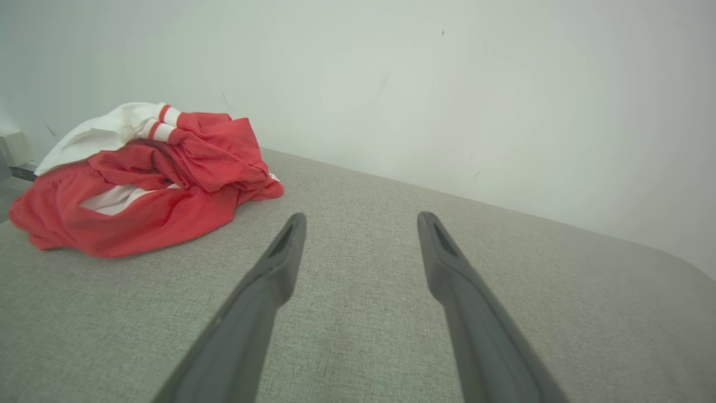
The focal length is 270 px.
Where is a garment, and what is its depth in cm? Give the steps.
Pixel: (151, 184)
Endpoints: (106, 114), (166, 246)
Span in pixels = sqrt((166 - 106)^2 + (246 - 114)^2) = 145 px
Physical span ≈ 11.6 cm
Depth = focal length * physical span / span in pixels = 270 * 11.6 / 145 = 21.6 cm
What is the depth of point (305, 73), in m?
0.555
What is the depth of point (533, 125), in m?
0.577
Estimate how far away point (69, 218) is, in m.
0.182
